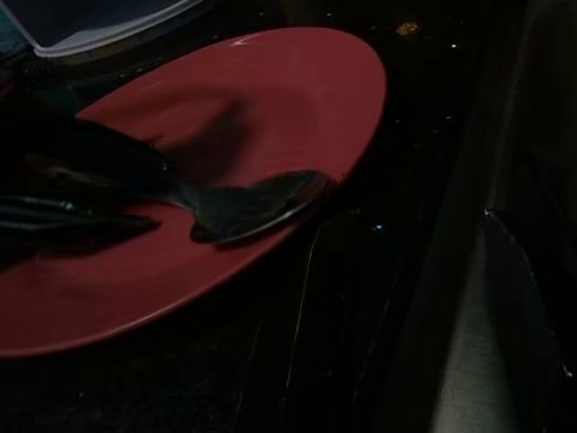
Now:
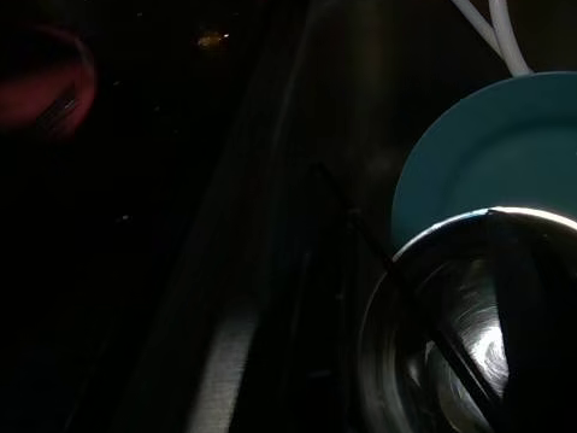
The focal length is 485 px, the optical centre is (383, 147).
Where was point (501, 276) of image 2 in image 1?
on the gripper
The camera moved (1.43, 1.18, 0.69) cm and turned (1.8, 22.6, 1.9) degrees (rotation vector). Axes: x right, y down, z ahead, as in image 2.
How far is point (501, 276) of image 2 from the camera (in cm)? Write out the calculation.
Match in image 1: it moves with the camera, so can't triangulate
Depth ≈ 9.7 cm
